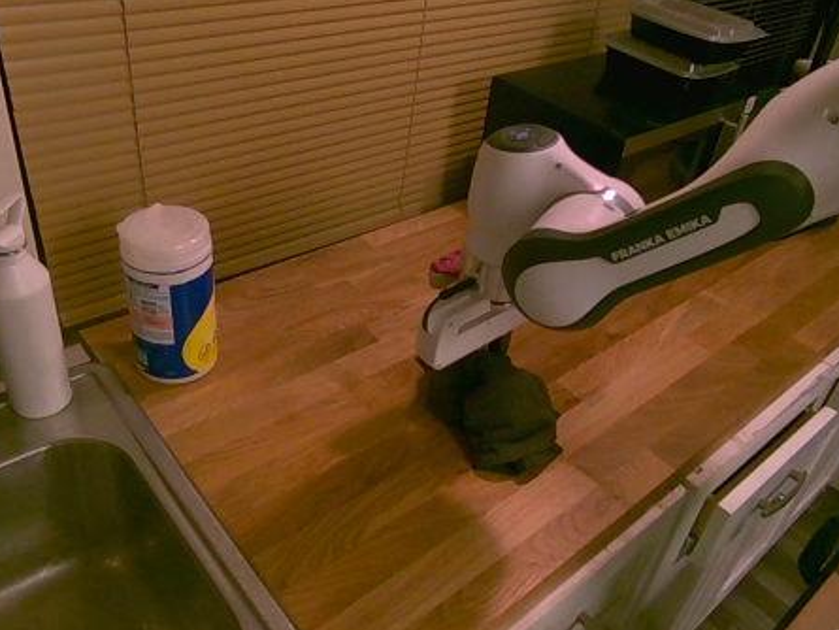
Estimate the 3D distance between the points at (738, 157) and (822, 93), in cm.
6.9
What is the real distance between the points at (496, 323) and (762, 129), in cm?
36.2
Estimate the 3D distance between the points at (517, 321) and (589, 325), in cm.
21.5
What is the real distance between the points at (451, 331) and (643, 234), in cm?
26.0
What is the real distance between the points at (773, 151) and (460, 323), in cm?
35.3
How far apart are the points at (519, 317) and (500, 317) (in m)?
0.036
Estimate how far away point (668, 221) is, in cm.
58.0
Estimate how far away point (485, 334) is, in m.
0.844
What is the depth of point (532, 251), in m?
0.649
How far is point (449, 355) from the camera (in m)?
0.821
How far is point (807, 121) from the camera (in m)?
0.539
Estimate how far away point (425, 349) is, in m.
0.823
